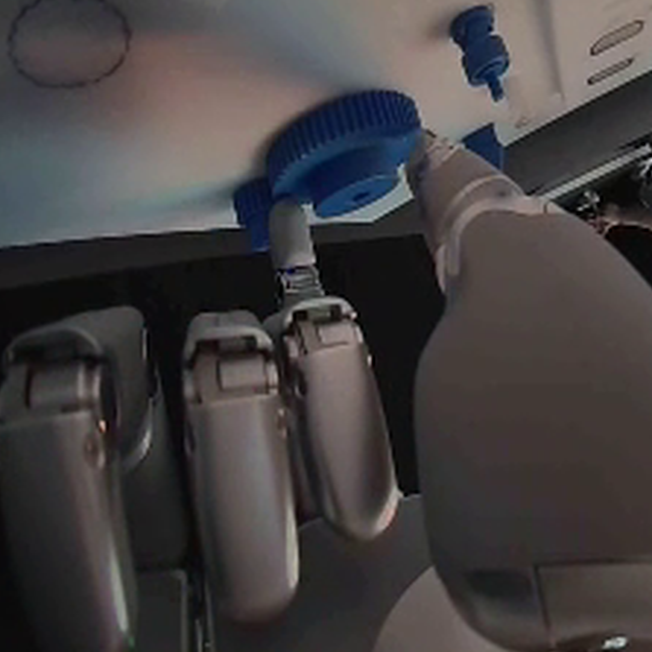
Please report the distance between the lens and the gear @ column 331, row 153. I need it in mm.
Roughly 129 mm from the viewpoint.
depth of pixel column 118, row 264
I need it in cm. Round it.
I'd say 23 cm.
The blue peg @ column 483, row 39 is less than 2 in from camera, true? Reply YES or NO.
NO.
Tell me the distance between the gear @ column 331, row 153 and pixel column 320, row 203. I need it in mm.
19 mm
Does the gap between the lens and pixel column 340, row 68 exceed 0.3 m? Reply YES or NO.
NO.
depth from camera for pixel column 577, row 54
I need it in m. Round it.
About 0.11 m.
